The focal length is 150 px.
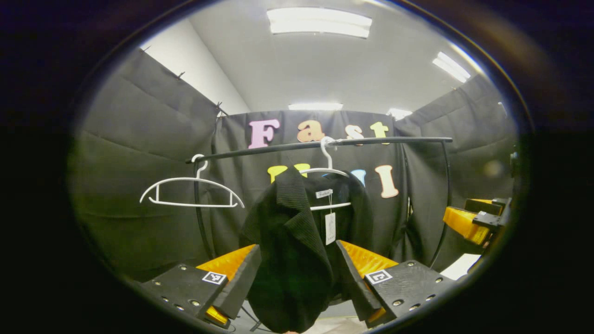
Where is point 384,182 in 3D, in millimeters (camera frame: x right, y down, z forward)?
(713, 116, 1040)

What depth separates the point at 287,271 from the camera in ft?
0.767

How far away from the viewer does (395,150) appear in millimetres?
1062

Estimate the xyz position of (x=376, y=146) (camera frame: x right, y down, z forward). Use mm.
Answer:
(665, -220, 1081)

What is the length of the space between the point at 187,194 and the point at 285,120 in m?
1.140

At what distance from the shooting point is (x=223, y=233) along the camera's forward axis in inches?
41.54

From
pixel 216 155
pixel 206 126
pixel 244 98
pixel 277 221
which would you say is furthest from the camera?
pixel 244 98

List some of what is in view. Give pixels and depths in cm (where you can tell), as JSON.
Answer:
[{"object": "empty white hanger", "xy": [190, 192]}, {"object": "black jacket", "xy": [292, 240], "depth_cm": 23.6}, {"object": "black rail", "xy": [371, 141], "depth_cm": 39.3}]

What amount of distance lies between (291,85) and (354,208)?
2.542 meters

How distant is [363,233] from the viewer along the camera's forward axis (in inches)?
14.91

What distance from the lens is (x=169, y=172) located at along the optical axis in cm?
76.6

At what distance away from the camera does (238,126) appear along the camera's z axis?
136.4cm

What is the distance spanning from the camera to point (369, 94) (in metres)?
2.210

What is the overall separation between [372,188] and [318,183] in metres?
0.865

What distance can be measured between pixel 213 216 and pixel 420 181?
1791 millimetres

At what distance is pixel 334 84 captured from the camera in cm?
214.5

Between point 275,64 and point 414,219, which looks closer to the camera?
point 414,219
